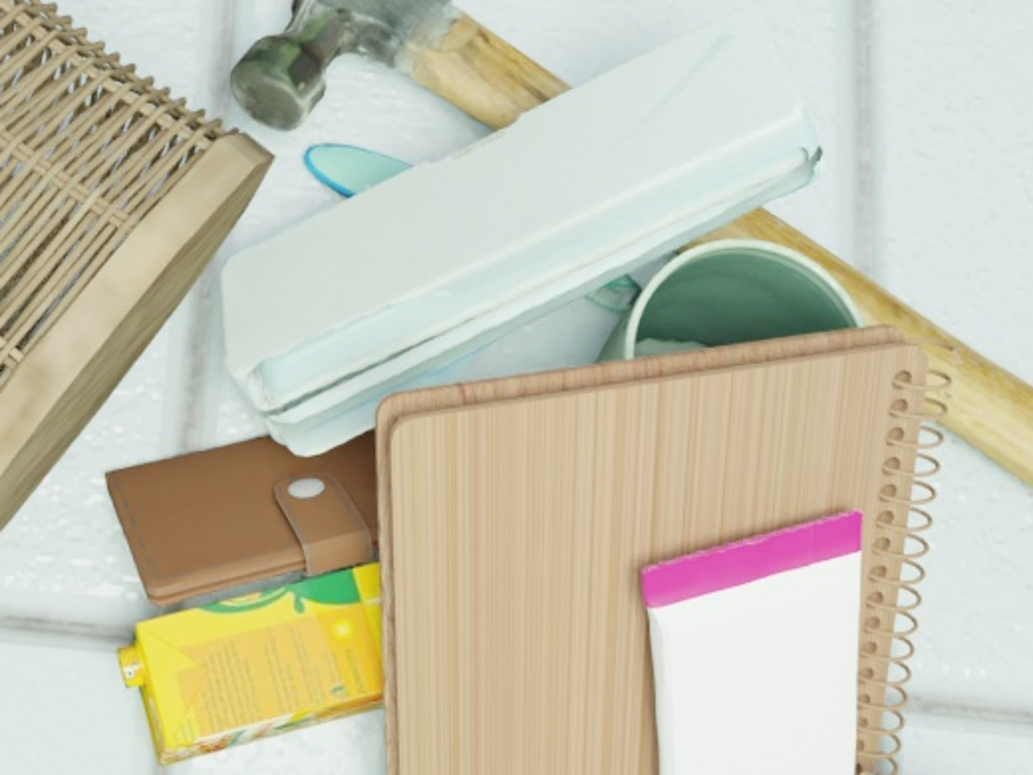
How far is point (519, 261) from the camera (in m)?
0.552
